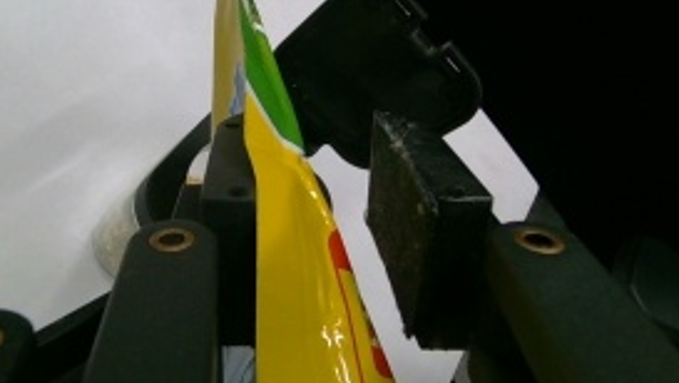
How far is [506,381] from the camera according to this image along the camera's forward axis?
80 mm

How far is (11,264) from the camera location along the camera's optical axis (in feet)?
0.76

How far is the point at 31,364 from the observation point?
5.9 cm

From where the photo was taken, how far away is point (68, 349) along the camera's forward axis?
0.07m

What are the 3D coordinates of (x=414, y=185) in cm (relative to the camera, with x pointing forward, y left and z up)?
(8.8, -1.1, 0.1)

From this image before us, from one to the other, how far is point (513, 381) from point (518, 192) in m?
0.44

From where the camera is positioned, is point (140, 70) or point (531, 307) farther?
point (140, 70)

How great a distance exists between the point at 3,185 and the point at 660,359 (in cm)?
25.9

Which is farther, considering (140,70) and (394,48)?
(140,70)

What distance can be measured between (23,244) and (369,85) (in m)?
0.17

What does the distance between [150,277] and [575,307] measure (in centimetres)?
5.1

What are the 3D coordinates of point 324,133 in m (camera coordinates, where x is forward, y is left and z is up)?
(0.247, 0.007, 0.027)

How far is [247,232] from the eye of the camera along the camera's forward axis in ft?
0.27

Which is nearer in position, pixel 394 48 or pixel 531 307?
pixel 531 307

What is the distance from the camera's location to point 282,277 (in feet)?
0.26

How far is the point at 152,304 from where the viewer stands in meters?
0.06

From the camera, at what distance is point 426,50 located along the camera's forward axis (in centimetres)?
20.9

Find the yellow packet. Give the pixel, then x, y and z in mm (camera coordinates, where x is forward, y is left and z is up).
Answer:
[304,272], at (81, 5, -12)
